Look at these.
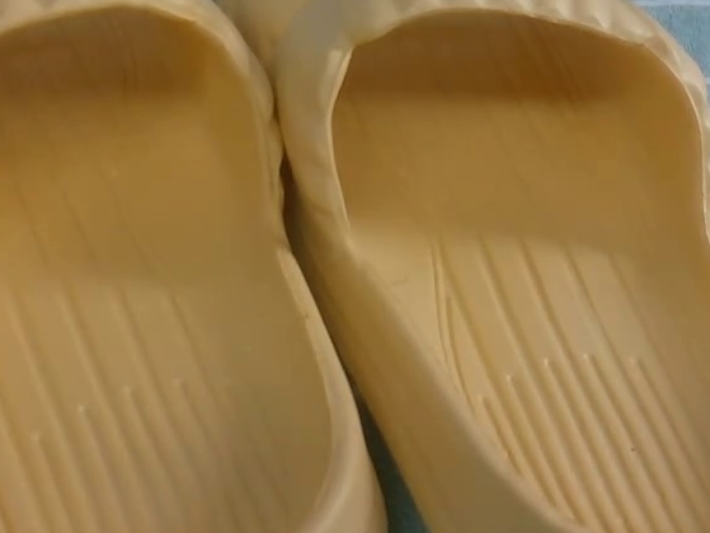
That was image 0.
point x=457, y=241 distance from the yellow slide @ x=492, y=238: 8 mm
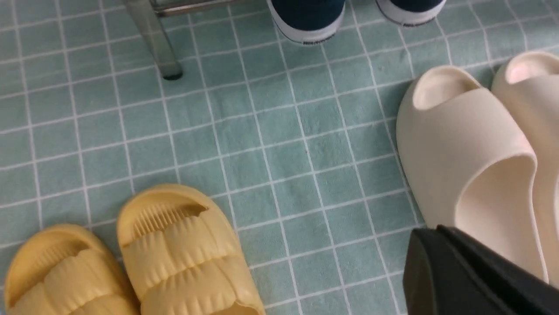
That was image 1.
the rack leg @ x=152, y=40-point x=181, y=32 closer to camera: the rack leg @ x=152, y=40
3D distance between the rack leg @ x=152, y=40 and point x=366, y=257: 300 mm
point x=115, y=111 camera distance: 439 mm
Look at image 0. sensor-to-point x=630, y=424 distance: 231 mm
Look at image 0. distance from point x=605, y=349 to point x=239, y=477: 83 mm
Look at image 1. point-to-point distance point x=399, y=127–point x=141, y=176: 284 mm
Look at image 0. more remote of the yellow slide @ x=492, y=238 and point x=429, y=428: the yellow slide @ x=492, y=238
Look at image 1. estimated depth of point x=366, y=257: 413 mm
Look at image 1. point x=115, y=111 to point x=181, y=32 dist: 120 mm
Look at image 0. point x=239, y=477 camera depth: 221 mm
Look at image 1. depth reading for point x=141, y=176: 423 mm
